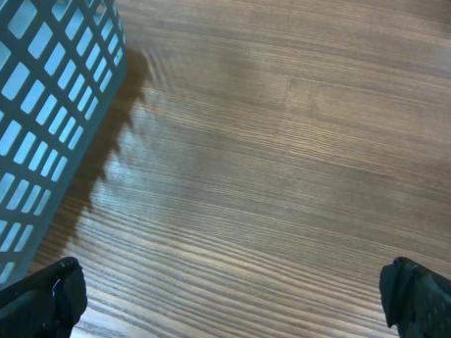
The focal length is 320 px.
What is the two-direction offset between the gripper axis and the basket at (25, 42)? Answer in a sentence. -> To center the basket at (25, 42) on the tool axis, the gripper moves 0.148 m to the left and 0.051 m up.
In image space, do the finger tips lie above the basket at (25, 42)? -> No.
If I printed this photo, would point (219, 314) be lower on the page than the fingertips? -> Yes.
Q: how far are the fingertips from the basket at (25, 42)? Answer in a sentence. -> Right now, the basket at (25, 42) is 0.225 m from the gripper tips.
